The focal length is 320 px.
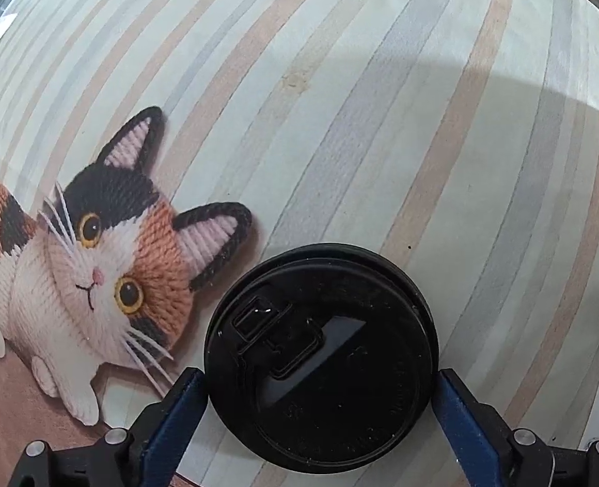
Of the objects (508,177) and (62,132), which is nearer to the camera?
(508,177)

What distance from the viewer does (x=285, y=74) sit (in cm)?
12.4

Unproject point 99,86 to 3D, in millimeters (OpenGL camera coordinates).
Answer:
(-111, 92, -136)

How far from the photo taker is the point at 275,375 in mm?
100

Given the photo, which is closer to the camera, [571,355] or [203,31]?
[571,355]

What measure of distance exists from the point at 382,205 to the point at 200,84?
0.10m

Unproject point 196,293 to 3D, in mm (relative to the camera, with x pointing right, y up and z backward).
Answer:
(-42, -20, -125)

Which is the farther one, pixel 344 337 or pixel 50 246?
pixel 50 246

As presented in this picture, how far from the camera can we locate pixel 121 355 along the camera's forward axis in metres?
0.13

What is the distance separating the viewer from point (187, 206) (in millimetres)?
128

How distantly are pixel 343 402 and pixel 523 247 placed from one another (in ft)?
0.31

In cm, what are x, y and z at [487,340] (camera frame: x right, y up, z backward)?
(7.4, -3.6, -10.4)

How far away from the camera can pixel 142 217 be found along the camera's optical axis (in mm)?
130

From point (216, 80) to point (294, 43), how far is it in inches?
1.54

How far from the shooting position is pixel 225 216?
125mm

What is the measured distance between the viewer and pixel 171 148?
0.425 feet

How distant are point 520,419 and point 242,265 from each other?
0.14 m

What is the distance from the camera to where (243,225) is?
0.12m

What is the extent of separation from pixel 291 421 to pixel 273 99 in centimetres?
12.6

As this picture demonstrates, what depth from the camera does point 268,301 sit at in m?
0.10

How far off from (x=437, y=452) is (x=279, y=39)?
19.7 centimetres
